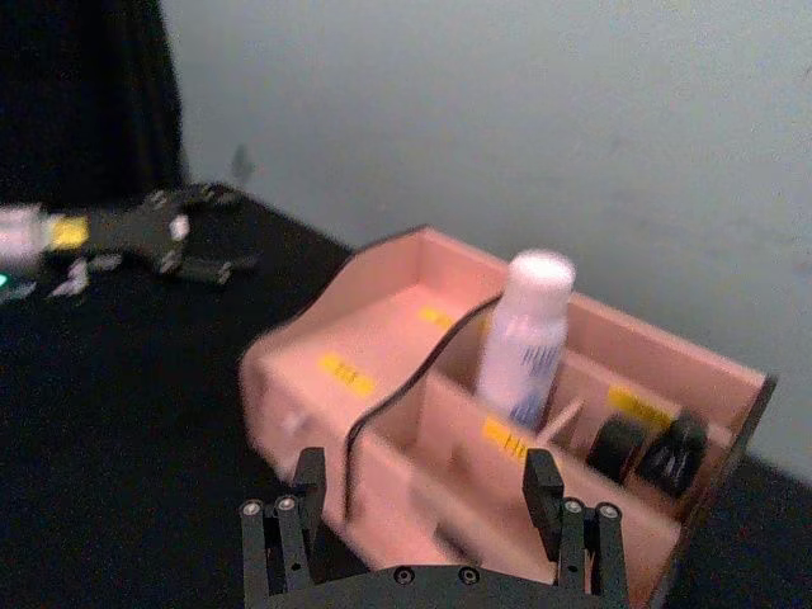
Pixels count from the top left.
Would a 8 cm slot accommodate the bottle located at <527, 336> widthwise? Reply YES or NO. YES
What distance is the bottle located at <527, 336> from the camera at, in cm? Estimated at 27.2 cm.
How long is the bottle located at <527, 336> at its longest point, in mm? Best guess, 99 mm.
